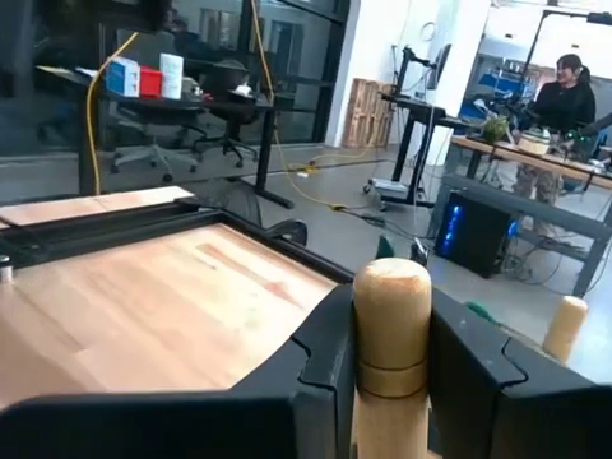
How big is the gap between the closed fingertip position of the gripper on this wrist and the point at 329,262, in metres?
0.51

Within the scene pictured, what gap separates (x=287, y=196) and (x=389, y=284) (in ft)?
11.07

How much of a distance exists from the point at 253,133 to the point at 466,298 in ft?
8.73

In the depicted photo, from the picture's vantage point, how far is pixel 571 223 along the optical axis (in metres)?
2.50

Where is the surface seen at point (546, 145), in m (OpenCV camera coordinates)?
(1.716, -0.598, 2.750)

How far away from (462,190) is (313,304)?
2.51 m

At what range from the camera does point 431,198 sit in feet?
11.96

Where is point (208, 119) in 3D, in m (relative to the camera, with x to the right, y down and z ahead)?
(-0.863, -0.994, 3.824)

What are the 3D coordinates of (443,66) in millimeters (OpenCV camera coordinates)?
(1129, -1338, 3265)

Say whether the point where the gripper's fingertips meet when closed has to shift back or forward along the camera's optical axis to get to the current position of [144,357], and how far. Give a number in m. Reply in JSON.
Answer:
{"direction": "forward", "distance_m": 0.290}

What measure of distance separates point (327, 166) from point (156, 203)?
3.96 meters

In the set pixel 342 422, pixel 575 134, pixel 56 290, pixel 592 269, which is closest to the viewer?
pixel 342 422

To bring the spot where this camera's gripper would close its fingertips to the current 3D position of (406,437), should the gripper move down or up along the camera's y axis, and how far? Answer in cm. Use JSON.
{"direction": "down", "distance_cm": 2.8}

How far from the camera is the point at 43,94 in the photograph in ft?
10.32

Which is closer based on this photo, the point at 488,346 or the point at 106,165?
the point at 488,346

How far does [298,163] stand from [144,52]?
2257 millimetres

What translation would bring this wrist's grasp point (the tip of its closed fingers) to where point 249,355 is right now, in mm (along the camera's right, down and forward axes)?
(-79, 107, 313)

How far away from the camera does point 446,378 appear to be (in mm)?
76

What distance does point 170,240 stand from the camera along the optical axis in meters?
0.62

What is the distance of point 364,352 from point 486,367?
3.1 centimetres

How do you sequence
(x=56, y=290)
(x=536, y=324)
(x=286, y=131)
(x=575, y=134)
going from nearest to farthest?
(x=56, y=290) < (x=536, y=324) < (x=575, y=134) < (x=286, y=131)

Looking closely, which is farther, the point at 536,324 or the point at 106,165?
the point at 106,165

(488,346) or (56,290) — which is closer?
(488,346)

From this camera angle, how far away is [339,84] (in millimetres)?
5159

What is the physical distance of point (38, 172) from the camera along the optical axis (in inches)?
116.33

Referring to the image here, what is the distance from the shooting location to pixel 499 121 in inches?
109.39

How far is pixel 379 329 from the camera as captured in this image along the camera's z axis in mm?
83
